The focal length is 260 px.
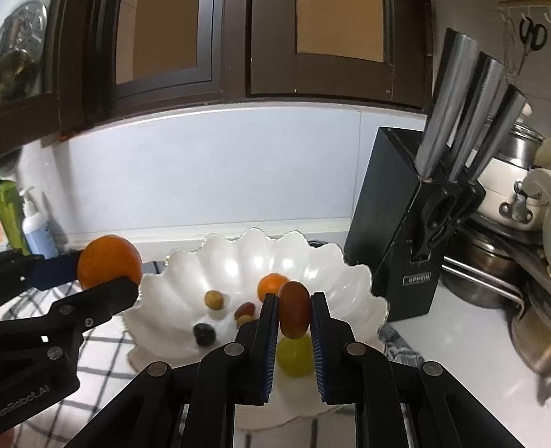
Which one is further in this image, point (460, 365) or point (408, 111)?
point (408, 111)

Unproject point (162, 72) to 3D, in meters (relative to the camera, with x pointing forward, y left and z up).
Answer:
(0.429, 0.242, 0.316)

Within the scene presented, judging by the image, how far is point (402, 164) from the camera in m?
0.220

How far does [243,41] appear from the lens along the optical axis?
1.143 feet

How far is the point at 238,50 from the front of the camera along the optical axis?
35.6 cm

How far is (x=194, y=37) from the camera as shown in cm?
40.2

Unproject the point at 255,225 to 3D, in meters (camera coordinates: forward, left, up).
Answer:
(0.434, 0.033, -0.002)

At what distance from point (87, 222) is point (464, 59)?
590 millimetres

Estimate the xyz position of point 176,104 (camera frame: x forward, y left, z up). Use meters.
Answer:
(0.430, 0.195, 0.232)

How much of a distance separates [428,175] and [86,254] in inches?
10.54

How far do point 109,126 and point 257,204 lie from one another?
0.977 feet

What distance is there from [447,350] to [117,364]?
413mm

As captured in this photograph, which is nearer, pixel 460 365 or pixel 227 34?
pixel 460 365

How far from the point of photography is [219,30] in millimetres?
392

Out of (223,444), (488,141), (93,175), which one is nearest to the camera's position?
(223,444)

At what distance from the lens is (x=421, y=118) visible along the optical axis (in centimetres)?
37.3

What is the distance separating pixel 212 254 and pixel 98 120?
1.254 ft

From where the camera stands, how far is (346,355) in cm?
7.3

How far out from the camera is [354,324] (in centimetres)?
25.8

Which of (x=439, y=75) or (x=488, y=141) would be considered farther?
(x=488, y=141)

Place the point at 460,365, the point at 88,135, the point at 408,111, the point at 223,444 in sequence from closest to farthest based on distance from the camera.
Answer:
1. the point at 223,444
2. the point at 460,365
3. the point at 88,135
4. the point at 408,111

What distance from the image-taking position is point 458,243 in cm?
30.4

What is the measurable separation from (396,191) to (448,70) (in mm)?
134
